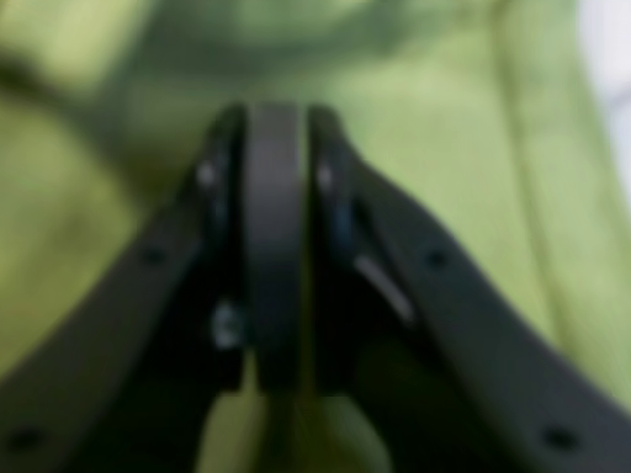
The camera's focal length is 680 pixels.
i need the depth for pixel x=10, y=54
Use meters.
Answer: about 0.122 m
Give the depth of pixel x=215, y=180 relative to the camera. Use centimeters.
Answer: about 9.6 cm
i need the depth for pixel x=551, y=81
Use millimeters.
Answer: about 130 mm
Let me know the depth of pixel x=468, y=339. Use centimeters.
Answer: about 7.0 cm
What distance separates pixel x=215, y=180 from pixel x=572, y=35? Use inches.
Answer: about 3.2 in
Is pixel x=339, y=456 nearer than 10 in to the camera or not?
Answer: yep
